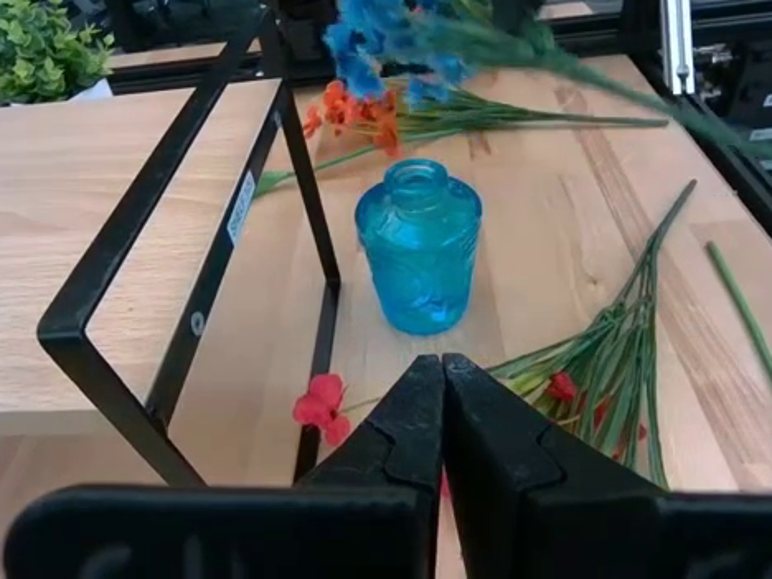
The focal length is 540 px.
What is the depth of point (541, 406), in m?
0.284
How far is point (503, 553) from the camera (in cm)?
6.5
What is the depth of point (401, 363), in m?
0.322
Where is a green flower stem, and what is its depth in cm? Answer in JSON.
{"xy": [711, 248], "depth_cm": 35.8}
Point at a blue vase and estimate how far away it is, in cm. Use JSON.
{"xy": [419, 213], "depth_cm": 28.5}
